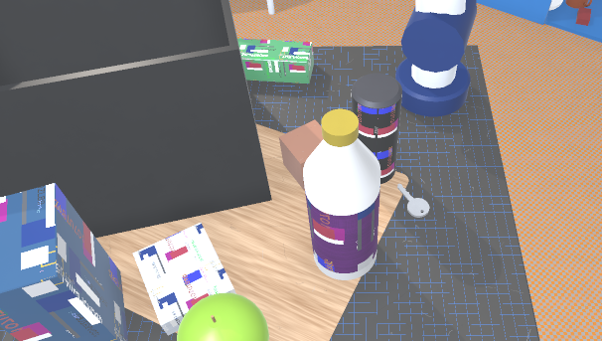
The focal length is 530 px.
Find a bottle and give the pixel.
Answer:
(343, 199)

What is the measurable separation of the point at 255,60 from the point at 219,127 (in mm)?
240

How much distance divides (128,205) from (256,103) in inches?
9.30

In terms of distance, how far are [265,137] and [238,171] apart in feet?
0.412

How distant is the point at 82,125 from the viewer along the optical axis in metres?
0.498

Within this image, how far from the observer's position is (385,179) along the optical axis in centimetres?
62.8

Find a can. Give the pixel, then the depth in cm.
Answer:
(378, 117), 54.5 cm

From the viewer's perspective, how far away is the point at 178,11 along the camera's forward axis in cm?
64.5

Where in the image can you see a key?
(414, 204)

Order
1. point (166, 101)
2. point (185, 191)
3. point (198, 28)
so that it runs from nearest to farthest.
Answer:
point (166, 101) → point (185, 191) → point (198, 28)

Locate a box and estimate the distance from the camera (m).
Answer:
(48, 279), 0.411 m

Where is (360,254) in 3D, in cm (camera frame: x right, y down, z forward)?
(5.9, 8.3, 52.4)

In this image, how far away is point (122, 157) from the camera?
53.7cm

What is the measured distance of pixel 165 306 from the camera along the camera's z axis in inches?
20.89

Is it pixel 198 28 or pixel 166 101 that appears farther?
pixel 198 28

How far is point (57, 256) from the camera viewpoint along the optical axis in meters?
0.422

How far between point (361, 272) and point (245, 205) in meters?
0.164

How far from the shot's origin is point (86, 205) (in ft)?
1.899

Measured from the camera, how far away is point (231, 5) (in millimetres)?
2522

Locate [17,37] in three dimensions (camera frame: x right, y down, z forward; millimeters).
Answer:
(-320, -150, 633)
